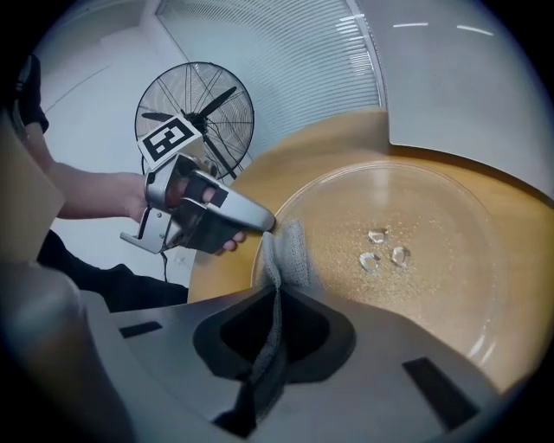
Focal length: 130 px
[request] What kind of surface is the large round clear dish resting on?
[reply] A wooden tabletop
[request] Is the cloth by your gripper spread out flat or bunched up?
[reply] The cloth is bunched up and hanging from the gripper.
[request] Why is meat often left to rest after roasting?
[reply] Resting lets the juices settle back through the meat, so less is lost when it is carved.
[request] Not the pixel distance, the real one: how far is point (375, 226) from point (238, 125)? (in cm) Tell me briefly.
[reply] Estimated: 88 cm.
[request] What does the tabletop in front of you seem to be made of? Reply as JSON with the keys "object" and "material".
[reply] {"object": "tabletop", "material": "wood"}
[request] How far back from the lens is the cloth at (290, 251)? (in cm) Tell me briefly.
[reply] 12 cm or so.
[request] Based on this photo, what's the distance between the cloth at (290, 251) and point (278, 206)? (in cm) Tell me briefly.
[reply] About 10 cm apart.
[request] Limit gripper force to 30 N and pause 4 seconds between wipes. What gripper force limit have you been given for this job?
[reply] 30 N
